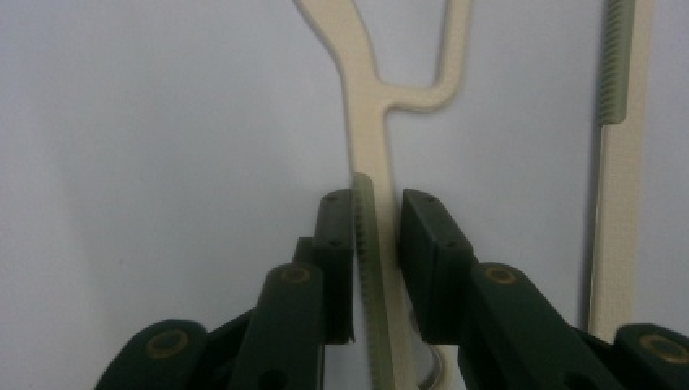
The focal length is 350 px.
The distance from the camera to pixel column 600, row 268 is 92 millimetres.
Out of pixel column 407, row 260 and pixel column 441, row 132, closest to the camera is pixel column 407, row 260.
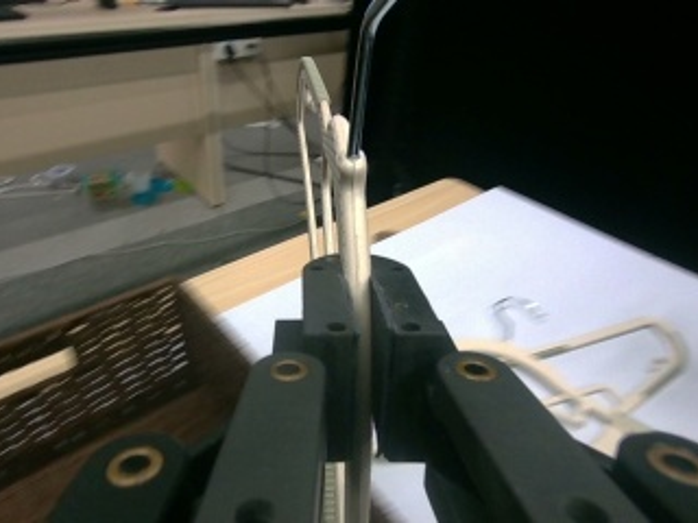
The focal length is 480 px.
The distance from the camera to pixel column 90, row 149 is 1352 millimetres.
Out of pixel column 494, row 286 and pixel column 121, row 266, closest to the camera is pixel column 494, row 286.
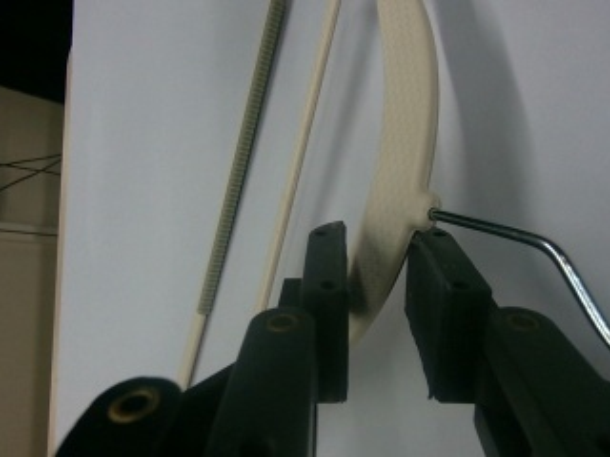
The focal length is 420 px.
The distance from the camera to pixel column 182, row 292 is 236 millimetres.
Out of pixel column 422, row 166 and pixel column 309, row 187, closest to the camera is pixel column 422, row 166.
